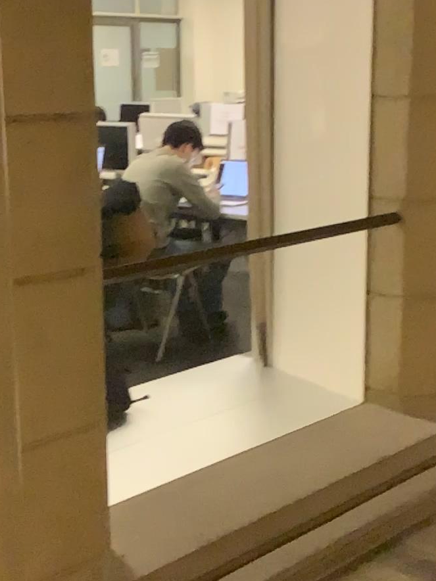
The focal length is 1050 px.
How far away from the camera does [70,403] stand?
262 centimetres

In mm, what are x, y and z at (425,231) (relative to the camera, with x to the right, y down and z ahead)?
(794, -228, 4018)

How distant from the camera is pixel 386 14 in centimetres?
391

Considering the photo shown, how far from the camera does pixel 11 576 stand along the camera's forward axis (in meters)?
1.86

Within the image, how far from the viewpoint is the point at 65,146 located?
97.6 inches

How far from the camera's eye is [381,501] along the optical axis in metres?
3.47

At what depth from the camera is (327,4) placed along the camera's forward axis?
422 centimetres

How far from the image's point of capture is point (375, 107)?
4.00 metres

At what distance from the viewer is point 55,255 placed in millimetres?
2487

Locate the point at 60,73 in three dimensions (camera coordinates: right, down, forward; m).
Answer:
(-0.37, -0.52, 2.47)

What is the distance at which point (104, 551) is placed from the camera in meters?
2.91

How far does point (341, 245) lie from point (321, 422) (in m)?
0.78

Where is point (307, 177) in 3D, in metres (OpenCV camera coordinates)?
(0.38, -0.48, 4.43)
